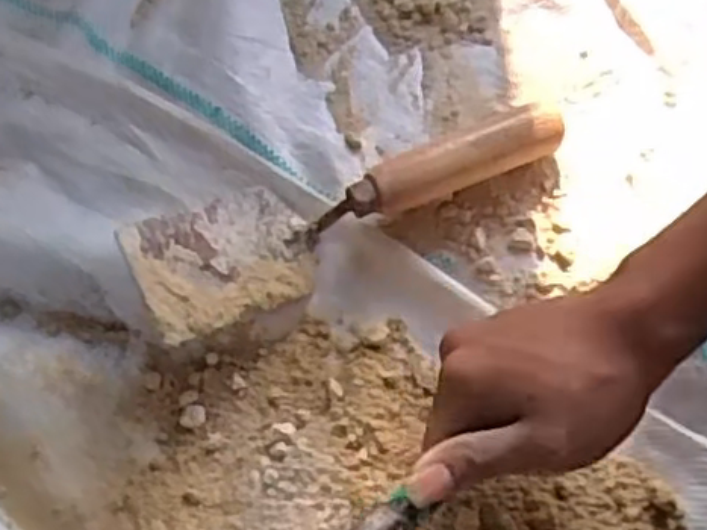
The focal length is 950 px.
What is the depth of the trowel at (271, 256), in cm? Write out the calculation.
Endpoints: (127, 268), (564, 136)
True span ≈ 25.9 cm
Span in the image = sqrt((564 - 127)^2 + (268 - 136)^2) = 457 px
Depth = focal length * true span / span in the image = 950 * 25.9 / 457 = 53.8 cm
